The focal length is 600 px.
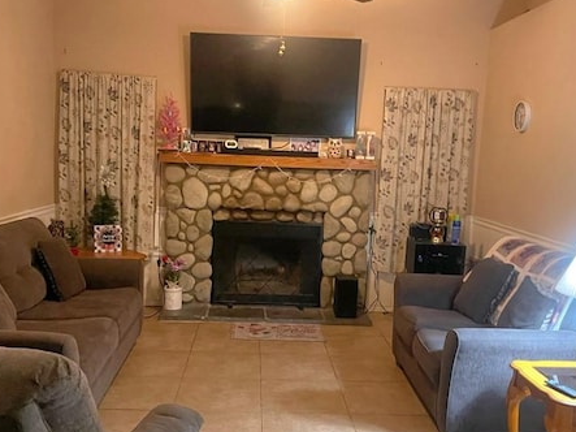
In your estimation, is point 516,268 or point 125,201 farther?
point 125,201

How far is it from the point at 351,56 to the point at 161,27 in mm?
1744

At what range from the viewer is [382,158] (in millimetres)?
5689

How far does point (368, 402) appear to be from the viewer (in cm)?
360

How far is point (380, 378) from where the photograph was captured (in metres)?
4.01

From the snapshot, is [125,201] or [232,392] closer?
[232,392]

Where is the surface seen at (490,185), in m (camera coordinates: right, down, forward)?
(1.83, -0.27, 5.46)

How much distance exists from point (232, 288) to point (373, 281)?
1.37m

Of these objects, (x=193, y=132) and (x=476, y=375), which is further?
(x=193, y=132)

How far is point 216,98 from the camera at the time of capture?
5431 millimetres

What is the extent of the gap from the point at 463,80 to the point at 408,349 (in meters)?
2.99

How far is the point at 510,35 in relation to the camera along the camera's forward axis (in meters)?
5.23

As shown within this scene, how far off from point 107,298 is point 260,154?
2.13 m

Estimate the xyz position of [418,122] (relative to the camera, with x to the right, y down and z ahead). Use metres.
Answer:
(1.22, -0.87, 5.68)

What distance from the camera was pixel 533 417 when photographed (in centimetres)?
304

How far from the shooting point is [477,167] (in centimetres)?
578

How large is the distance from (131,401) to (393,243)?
3094 millimetres

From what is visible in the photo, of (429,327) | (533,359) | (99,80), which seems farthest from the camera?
(99,80)

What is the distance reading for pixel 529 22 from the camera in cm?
483

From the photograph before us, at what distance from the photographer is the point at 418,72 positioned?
18.7 feet

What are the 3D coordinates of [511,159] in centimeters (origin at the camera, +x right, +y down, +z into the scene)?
(186, -47, 505)

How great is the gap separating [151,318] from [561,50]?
3.86m

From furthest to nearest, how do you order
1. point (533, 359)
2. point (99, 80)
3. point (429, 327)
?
point (99, 80), point (429, 327), point (533, 359)
